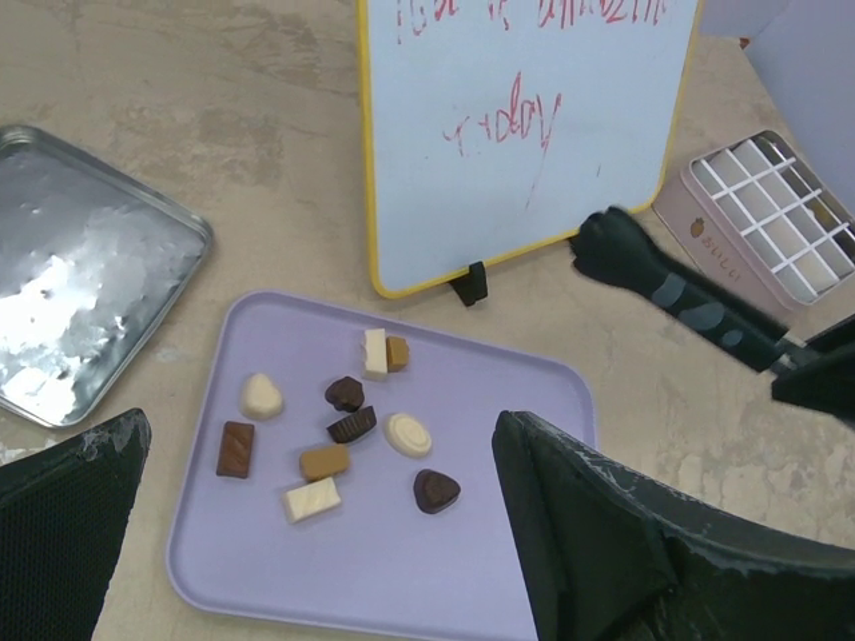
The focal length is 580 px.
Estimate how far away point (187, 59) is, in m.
0.522
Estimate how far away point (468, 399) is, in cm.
45.3
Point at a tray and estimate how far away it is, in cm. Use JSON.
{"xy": [19, 273], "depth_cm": 39.4}
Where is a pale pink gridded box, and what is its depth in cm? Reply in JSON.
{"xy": [770, 237], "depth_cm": 60.5}
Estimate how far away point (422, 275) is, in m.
0.454
